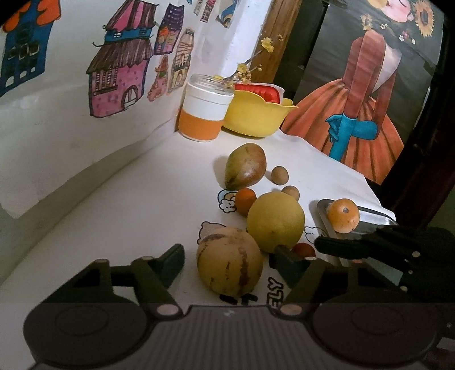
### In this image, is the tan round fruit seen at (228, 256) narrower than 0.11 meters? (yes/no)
Yes.

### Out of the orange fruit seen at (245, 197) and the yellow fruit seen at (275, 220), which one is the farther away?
Probably the orange fruit.

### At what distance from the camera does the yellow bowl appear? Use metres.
The depth is 0.395 meters.

